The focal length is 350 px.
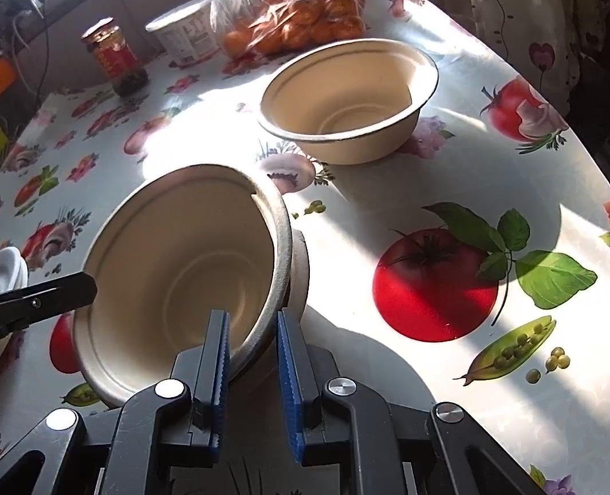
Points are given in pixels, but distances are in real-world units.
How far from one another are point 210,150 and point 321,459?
29.1cm

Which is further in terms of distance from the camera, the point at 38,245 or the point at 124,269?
the point at 38,245

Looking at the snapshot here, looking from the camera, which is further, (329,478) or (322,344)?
(322,344)

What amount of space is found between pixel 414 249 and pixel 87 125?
0.549 meters

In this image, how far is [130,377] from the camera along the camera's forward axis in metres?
0.146

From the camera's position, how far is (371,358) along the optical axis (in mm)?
163

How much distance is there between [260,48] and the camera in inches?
15.82

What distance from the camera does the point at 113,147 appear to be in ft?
1.265

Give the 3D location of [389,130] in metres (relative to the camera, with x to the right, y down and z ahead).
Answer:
(0.051, -0.067, 0.195)

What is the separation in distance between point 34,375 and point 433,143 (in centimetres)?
35.4

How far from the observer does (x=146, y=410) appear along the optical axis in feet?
0.217

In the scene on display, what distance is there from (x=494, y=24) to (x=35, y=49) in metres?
0.968

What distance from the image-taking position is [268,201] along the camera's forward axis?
0.145m

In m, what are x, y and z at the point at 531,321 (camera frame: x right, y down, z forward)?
(0.115, 0.038, 0.148)

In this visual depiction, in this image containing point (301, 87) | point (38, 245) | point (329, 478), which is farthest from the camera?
point (38, 245)

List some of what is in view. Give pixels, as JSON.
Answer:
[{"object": "desk", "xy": [590, 384]}]

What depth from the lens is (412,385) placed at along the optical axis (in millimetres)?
150

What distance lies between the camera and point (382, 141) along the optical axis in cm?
20.4
